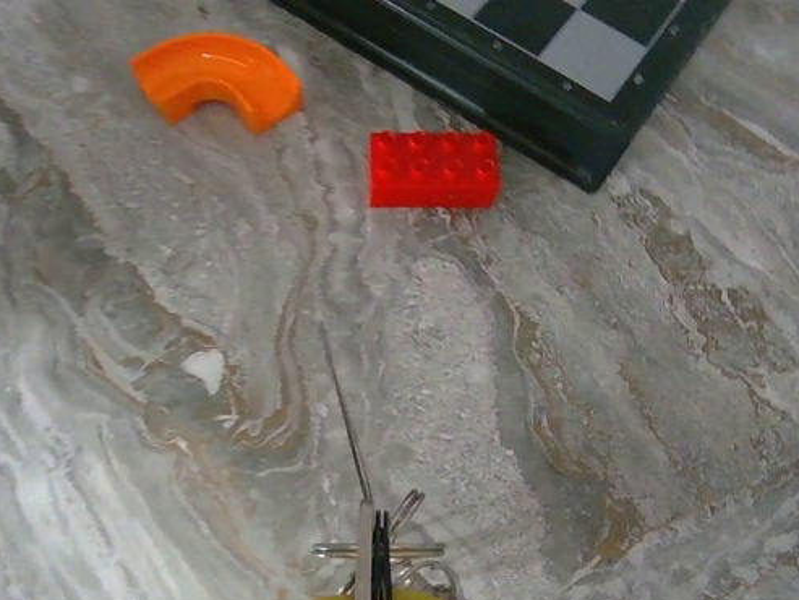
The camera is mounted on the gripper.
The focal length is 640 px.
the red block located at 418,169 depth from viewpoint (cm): 30
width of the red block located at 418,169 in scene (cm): 4
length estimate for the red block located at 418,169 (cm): 6
